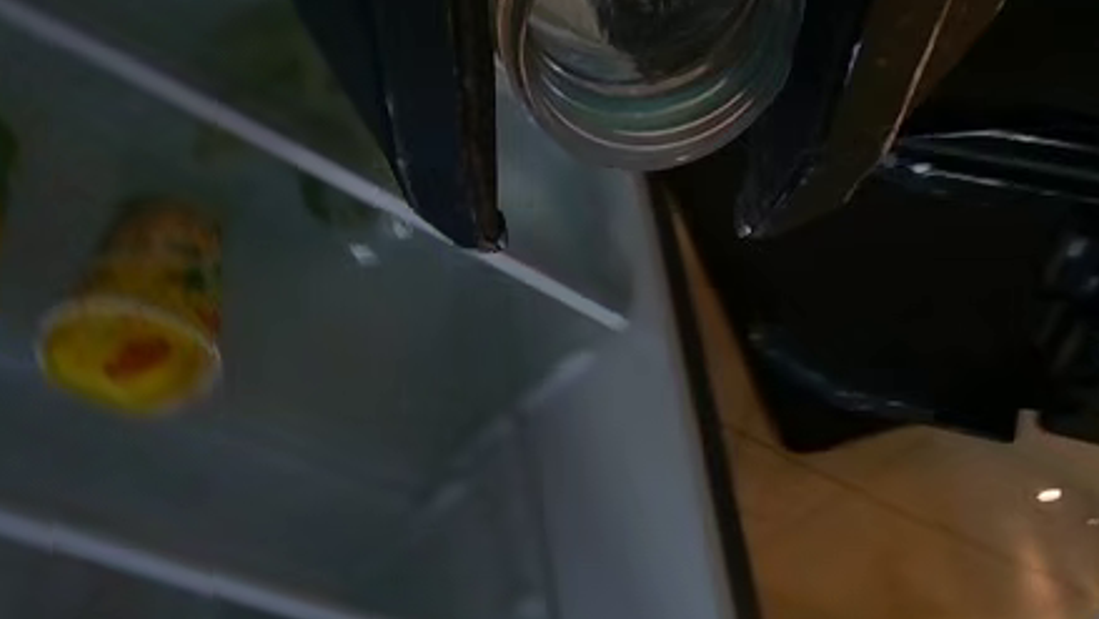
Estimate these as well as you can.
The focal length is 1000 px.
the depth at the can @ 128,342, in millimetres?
530 millimetres
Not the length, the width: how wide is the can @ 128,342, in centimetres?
7.5 centimetres
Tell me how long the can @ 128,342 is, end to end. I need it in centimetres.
11.6 centimetres
